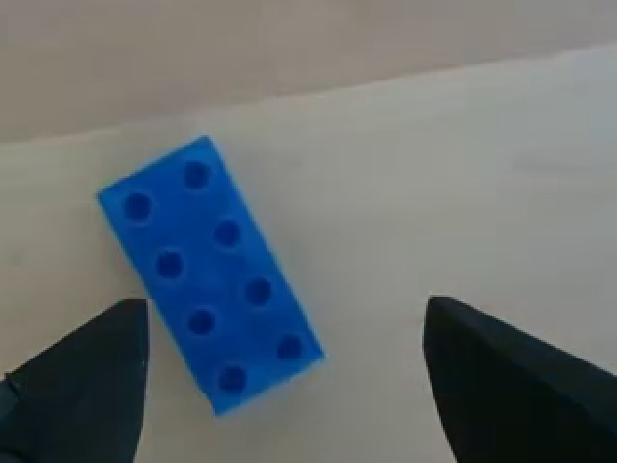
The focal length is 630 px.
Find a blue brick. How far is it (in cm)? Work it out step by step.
Pixel: (213, 270)
Endpoints: (150, 162), (269, 387)
Span in the image = √((269 − 150)² + (387 − 162)²) = 255 px
Actual span ≈ 6.5 cm
Depth = focal length × actual span / span in the image = 630 × 6.5 / 255 = 16.1 cm
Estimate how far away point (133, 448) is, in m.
0.095
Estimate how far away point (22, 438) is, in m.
0.061
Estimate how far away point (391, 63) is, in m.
0.186
